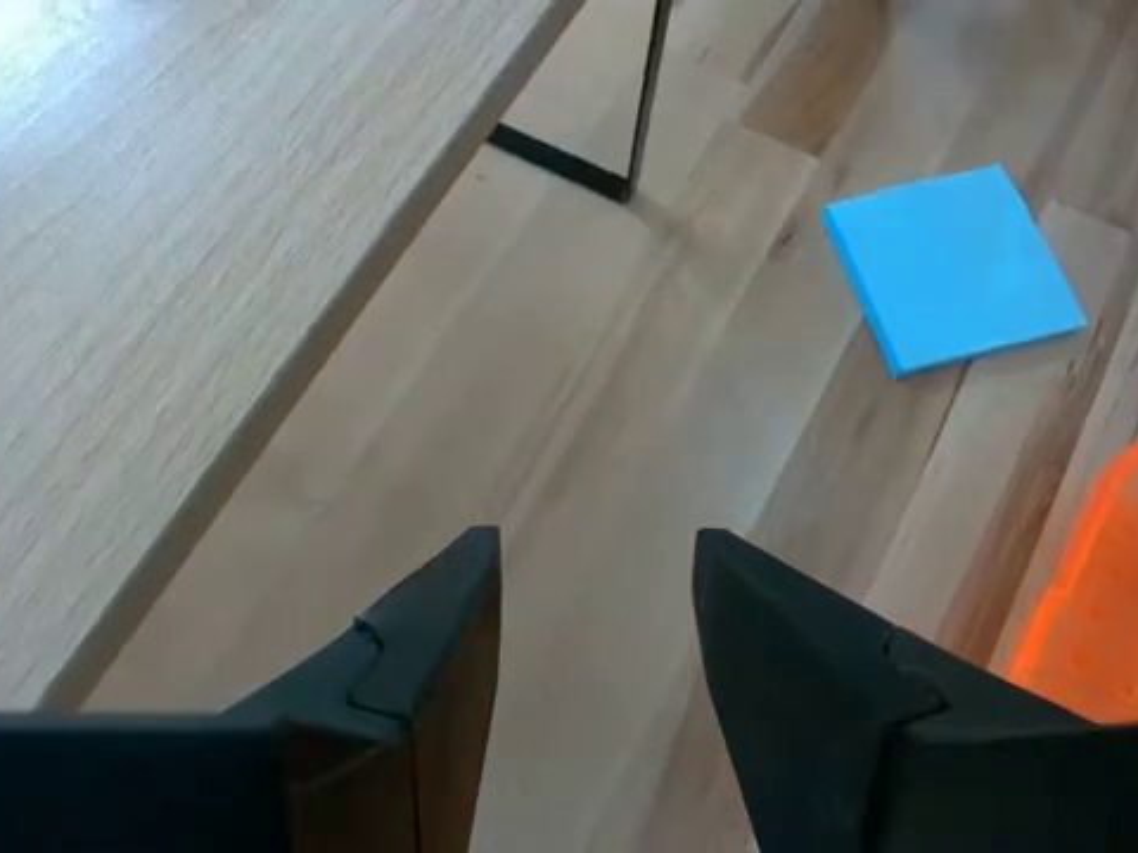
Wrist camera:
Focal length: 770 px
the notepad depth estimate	29.2 centimeters.
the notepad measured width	7.8 centimeters.
